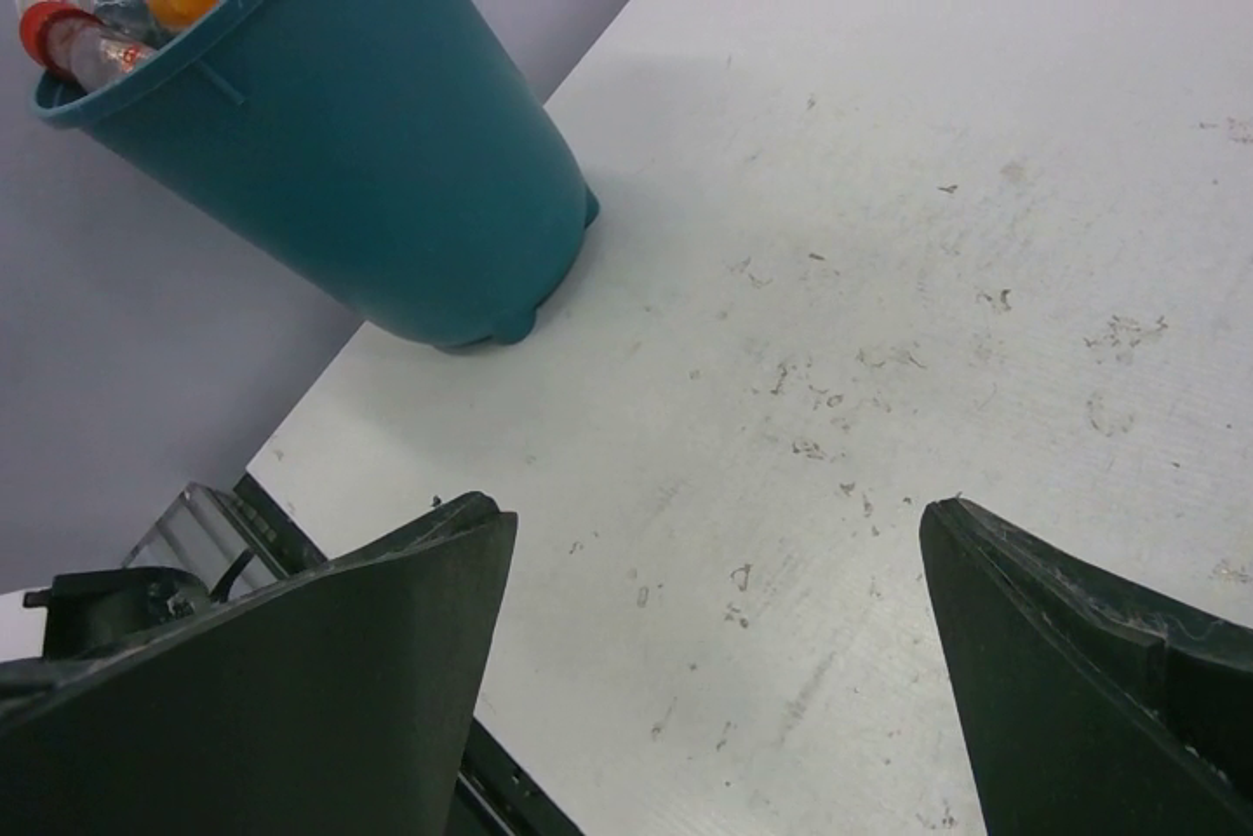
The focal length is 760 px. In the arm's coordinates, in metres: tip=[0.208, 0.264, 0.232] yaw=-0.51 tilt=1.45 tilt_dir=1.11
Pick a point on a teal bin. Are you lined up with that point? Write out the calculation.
Teal bin: at (341, 122)
Going straight down, the gripper lands at: (944, 719)
Gap right in the picture ≈ -0.213 m
Gap up in the picture ≈ 0.259 m
Picture right, in the arm's axes = (cos(yaw), sin(yaw)) = (cos(-0.51), sin(-0.51)) = (0.873, -0.488)
Picture up, in the arm's axes = (-sin(yaw), cos(yaw)) = (0.488, 0.873)
Move = gap right · picture right + gap up · picture up = -0.213 · (0.873, -0.488) + 0.259 · (0.488, 0.873) = (-0.060, 0.330) m
Goal = tip + move = (0.208, 0.264) + (-0.060, 0.330) = (0.148, 0.594) m
Length of the move = √((-0.060)² + 0.330²) = 0.335 m
Lined up (within 0.02 m)? 0.335 ≥ 0.02, so no
